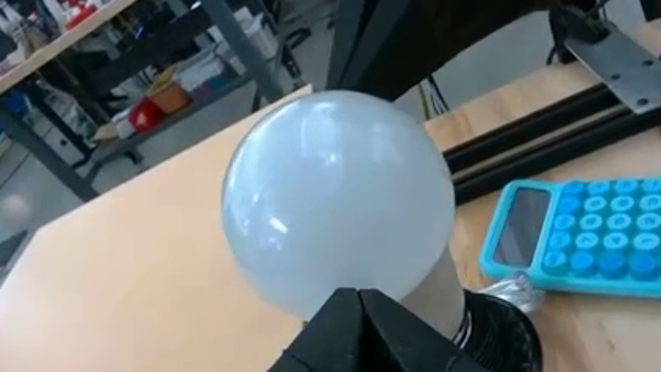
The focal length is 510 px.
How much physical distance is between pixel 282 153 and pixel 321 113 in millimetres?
15

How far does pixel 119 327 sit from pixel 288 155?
636 mm

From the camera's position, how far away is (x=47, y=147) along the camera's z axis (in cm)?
246.0

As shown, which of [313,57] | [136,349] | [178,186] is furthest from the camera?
[313,57]

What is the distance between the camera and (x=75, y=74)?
9.647 ft

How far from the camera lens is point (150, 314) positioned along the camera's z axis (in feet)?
2.13

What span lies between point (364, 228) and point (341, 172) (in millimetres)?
15

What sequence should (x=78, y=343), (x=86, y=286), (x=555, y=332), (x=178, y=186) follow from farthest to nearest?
(x=178, y=186) → (x=86, y=286) → (x=78, y=343) → (x=555, y=332)

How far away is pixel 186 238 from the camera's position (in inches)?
29.84

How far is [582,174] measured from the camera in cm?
47.3

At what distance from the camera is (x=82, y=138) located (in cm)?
313.0

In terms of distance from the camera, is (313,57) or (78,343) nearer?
(78,343)

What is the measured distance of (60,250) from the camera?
0.98 meters

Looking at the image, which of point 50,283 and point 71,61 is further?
point 71,61

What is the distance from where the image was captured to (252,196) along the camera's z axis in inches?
4.96

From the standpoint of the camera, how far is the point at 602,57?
55.1cm

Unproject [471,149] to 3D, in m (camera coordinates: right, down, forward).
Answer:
(0.150, -0.038, 0.550)

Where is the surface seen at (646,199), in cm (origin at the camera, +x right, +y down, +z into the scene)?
(23.8, 1.1, 38.8)

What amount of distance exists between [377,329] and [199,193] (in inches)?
31.43

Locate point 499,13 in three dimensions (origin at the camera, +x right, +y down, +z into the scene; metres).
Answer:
(0.054, -0.055, 0.169)

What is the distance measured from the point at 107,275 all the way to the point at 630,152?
0.73 metres

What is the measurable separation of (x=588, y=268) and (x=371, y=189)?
12.19 inches
